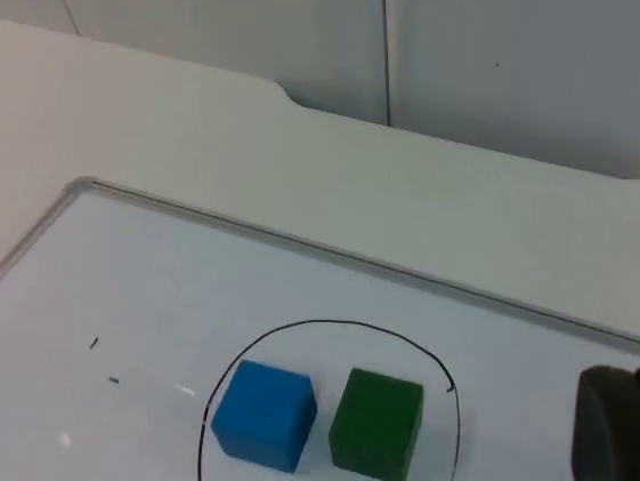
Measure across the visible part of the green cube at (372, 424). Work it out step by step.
Real size ~ 5.1 cm
Opposite edges: (335, 414), (416, 436)
Apparent size = sqrt((416 - 335)**2 + (436 - 414)**2) = 84 px
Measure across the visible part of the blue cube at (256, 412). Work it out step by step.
Real size ~ 6.3 cm
Opposite edges: (220, 402), (309, 427)
Apparent size = sqrt((309 - 220)**2 + (427 - 402)**2) = 92 px
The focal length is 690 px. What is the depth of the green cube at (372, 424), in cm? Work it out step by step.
Distance from the camera = focal length * real size / apparent size = 690 * 5.1 / 84 = 41.9 cm
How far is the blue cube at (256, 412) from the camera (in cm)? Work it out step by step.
Distance from the camera = focal length * real size / apparent size = 690 * 6.3 / 92 = 47.2 cm
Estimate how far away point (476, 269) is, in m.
0.58
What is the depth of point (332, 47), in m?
0.70
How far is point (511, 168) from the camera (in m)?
0.65
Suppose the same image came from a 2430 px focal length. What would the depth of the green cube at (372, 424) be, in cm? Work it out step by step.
Distance from the camera = focal length * real size / apparent size = 2430 * 5.1 / 84 = 147.5 cm
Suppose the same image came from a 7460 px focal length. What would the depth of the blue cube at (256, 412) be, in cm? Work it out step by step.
Distance from the camera = focal length * real size / apparent size = 7460 * 6.3 / 92 = 510.8 cm
